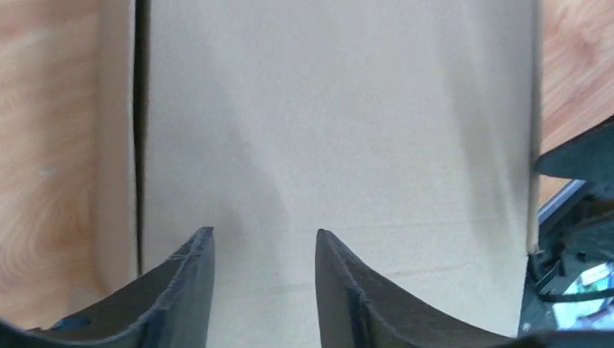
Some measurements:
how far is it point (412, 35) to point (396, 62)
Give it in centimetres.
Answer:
1.9 centimetres
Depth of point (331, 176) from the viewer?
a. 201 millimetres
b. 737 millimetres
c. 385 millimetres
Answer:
a
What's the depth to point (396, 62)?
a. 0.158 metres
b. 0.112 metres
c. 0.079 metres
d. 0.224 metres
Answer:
d
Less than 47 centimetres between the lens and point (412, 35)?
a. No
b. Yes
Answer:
b
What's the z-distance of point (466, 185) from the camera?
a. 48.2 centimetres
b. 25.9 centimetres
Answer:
b
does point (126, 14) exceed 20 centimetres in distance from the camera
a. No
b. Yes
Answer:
a
